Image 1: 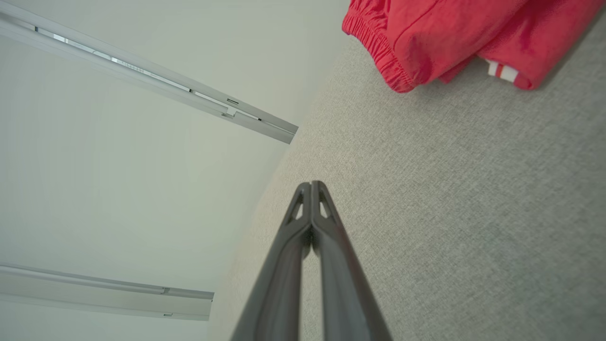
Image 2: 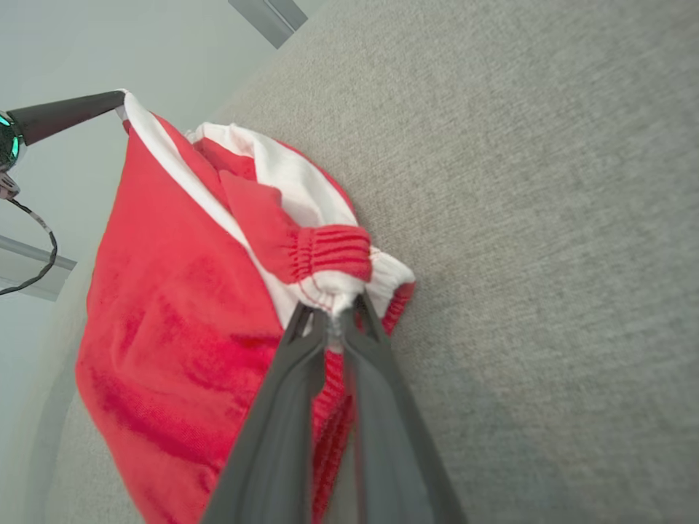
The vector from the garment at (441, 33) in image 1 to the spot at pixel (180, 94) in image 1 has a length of seventy-one centimetres.
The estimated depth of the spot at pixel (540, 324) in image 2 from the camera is ten centimetres.
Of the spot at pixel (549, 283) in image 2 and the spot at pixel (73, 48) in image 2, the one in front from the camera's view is the spot at pixel (549, 283) in image 2.
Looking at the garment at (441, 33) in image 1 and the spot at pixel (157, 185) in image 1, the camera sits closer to the garment at (441, 33) in image 1.
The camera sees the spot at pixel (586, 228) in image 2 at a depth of ten centimetres.
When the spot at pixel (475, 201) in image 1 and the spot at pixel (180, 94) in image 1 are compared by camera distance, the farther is the spot at pixel (180, 94) in image 1.
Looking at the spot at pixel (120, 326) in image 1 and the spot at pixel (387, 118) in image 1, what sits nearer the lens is the spot at pixel (387, 118) in image 1.
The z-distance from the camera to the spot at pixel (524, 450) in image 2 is nine centimetres.
